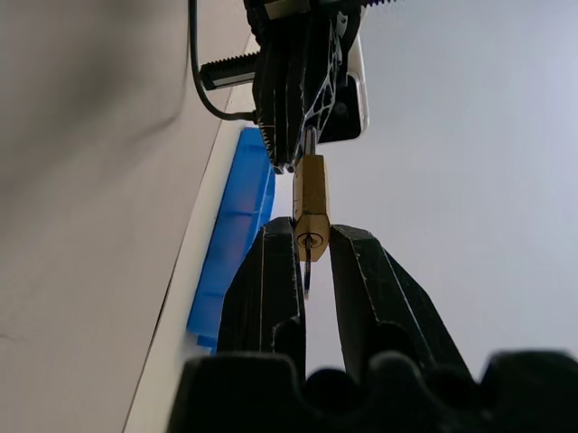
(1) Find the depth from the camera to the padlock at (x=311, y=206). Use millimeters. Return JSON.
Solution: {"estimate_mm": 103}
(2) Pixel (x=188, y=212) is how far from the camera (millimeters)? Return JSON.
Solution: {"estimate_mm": 343}
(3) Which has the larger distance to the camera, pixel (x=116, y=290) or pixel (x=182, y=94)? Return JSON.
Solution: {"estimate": "pixel (x=182, y=94)"}
